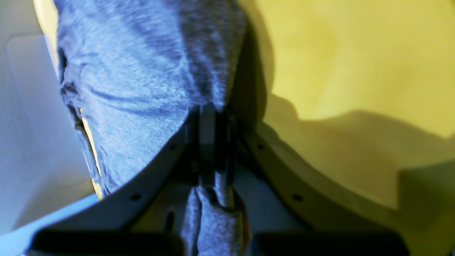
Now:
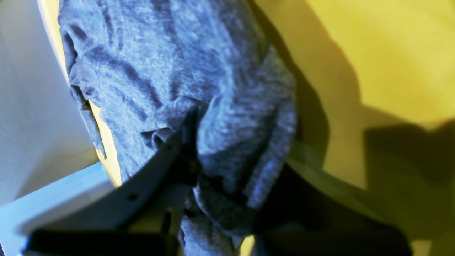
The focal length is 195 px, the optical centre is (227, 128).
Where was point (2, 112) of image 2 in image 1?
[8, 142]
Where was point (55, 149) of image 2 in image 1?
[54, 179]
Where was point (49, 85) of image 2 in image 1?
[53, 117]
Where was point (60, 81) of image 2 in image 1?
[64, 114]
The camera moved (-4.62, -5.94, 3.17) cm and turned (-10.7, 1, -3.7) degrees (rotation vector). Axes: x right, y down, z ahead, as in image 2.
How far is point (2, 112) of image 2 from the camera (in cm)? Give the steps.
In image 1: (8, 142)
Lens distortion: too large to triangulate
Estimated depth: about 50.3 cm
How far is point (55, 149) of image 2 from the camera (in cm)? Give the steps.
In image 1: (54, 179)
Lens distortion: small
Corrected for the turn = (54, 179) rotated by (10.7, -1, 3.7) degrees = (51, 131)
Disparity in y = 131 - 149 = -18 px
Pixels from centre = 131 - 128 = 3 px
Depth = (focal length * move down - pixels from centre * move ahead) / disparity = (195 * (-5.94) - 3 * 3.17) / (-18) = (-1158.3 - 9.51) / (-18) = -1167.81 / (-18) = 64.9 cm
